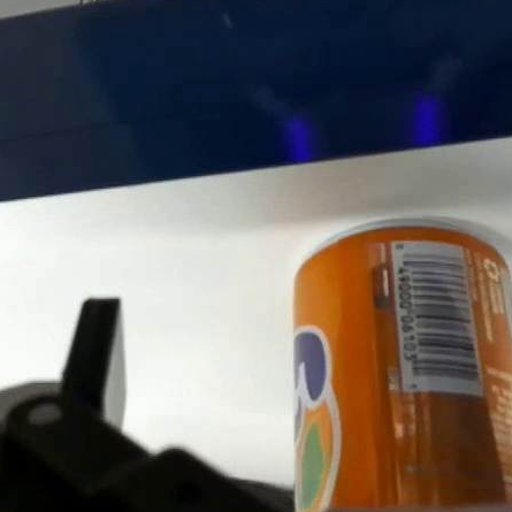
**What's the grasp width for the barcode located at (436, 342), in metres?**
approx. 0.018 m

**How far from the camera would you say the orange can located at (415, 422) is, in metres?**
approx. 0.181 m

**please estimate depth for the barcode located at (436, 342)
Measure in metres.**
approx. 0.191 m

